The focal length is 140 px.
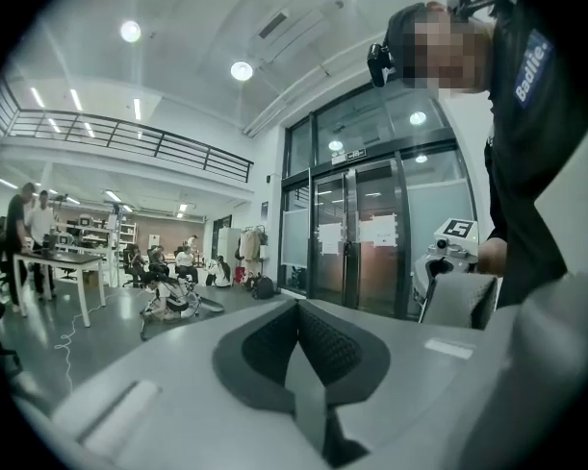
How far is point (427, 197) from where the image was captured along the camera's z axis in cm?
146.2

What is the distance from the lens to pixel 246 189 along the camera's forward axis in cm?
380.5

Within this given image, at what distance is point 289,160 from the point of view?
356.0 cm

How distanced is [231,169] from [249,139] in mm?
1376

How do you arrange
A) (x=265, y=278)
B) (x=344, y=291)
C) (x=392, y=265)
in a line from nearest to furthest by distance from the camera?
(x=392, y=265) < (x=344, y=291) < (x=265, y=278)

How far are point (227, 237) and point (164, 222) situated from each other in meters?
5.014

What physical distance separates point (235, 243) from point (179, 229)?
15.951 ft

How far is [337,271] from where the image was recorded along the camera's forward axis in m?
2.355

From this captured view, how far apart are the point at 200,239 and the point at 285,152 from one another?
6574 mm

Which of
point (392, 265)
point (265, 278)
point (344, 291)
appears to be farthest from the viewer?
point (265, 278)

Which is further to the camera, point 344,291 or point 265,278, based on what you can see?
point 265,278

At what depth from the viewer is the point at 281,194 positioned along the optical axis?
3.460 metres

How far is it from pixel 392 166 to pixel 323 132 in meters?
1.900

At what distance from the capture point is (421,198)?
1.513 m

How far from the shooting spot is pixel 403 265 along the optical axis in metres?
1.632

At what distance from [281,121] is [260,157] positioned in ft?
3.858

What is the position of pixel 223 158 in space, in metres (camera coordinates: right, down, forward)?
(-1.958, -2.124, 3.510)

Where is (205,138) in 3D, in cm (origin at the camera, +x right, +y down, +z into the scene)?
(-242.5, -260.0, 314.6)

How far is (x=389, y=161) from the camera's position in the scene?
1.793 meters

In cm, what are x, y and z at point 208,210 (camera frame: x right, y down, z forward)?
(-402.4, -110.9, 621.3)

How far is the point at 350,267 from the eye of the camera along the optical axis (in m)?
2.182

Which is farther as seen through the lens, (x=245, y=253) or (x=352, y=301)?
(x=245, y=253)
